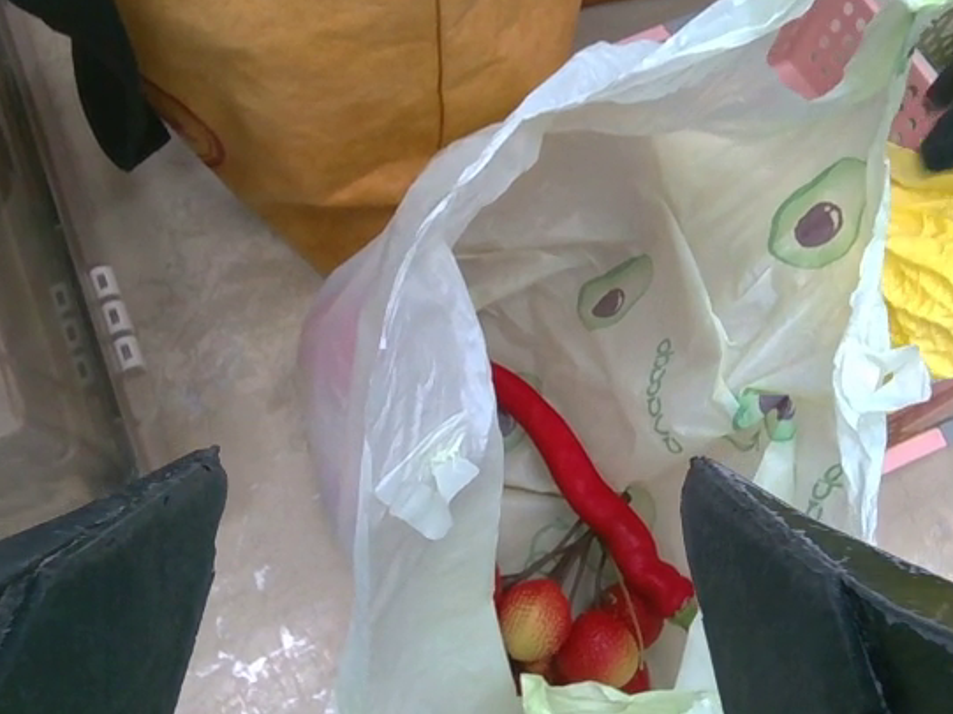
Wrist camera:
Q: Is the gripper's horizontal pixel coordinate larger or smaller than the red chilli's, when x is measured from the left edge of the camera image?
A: smaller
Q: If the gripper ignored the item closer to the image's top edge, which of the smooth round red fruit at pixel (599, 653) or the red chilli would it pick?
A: the smooth round red fruit
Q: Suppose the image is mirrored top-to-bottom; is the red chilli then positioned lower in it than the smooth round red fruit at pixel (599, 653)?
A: yes
